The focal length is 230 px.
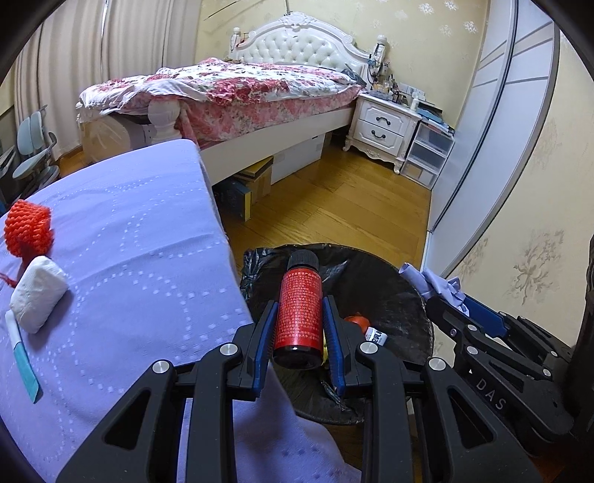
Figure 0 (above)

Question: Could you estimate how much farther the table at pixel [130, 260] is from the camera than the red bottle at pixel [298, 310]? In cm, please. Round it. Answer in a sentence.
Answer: Measured from the camera, the table at pixel [130, 260] sits behind the red bottle at pixel [298, 310] by 4cm.

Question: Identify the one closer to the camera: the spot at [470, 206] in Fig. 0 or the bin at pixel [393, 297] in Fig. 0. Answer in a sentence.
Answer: Of the spot at [470, 206] in Fig. 0 and the bin at pixel [393, 297] in Fig. 0, the lower depth value goes to the bin at pixel [393, 297] in Fig. 0.

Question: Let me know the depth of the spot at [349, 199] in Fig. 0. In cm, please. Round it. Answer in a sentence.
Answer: The depth of the spot at [349, 199] in Fig. 0 is 136cm.

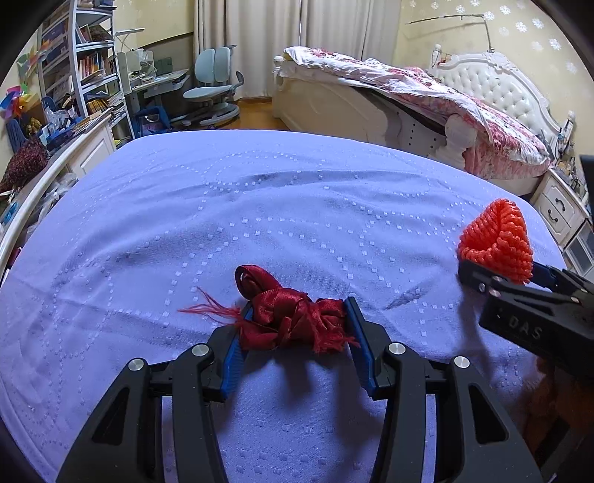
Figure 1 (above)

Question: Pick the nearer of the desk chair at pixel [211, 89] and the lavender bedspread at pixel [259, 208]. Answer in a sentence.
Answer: Comparing the desk chair at pixel [211, 89] and the lavender bedspread at pixel [259, 208], the smaller distance from the camera belongs to the lavender bedspread.

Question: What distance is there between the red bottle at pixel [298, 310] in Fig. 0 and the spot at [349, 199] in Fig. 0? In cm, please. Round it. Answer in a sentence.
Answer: The actual distance between the red bottle at pixel [298, 310] in Fig. 0 and the spot at [349, 199] in Fig. 0 is close to 133cm.

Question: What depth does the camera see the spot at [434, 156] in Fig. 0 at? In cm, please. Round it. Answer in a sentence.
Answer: The depth of the spot at [434, 156] in Fig. 0 is 154cm.

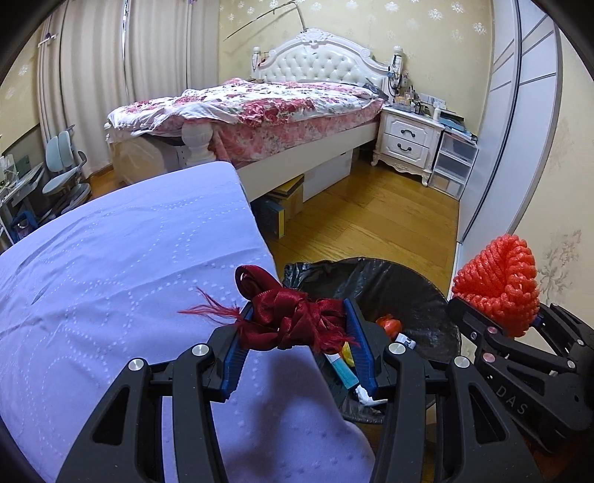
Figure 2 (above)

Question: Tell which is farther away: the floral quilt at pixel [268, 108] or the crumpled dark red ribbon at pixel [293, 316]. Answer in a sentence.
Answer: Comparing how far the floral quilt at pixel [268, 108] and the crumpled dark red ribbon at pixel [293, 316] are from the camera, the farther is the floral quilt.

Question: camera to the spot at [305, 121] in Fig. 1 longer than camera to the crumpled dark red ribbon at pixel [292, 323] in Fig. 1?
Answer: yes

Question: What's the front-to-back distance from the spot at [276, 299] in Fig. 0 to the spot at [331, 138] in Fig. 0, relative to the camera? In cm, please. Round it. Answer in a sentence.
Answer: With the spot at [276, 299] in Fig. 0 set to zero depth, the spot at [331, 138] in Fig. 0 sits at 142cm.

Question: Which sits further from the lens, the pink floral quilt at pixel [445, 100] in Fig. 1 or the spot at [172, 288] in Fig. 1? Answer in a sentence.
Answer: As for the spot at [172, 288] in Fig. 1 and the pink floral quilt at pixel [445, 100] in Fig. 1, the farther away is the pink floral quilt at pixel [445, 100] in Fig. 1.

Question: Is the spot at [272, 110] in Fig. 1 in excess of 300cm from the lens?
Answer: no

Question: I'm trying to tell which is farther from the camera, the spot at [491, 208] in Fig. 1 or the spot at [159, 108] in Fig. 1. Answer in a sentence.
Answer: Of the spot at [491, 208] in Fig. 1 and the spot at [159, 108] in Fig. 1, the one sitting further away is the spot at [159, 108] in Fig. 1.

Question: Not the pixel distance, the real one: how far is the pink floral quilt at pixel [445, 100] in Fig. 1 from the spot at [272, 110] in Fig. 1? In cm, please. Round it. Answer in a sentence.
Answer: The distance separating the pink floral quilt at pixel [445, 100] in Fig. 1 and the spot at [272, 110] in Fig. 1 is roughly 212cm.

